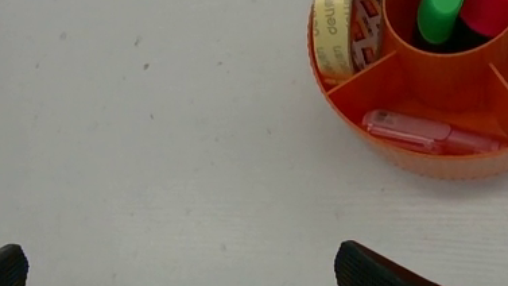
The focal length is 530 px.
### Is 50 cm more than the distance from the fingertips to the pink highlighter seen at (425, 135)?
yes

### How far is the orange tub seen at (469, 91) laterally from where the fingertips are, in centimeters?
15.1 cm to the right

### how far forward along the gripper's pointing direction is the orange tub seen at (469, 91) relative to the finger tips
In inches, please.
approx. 5.2 in

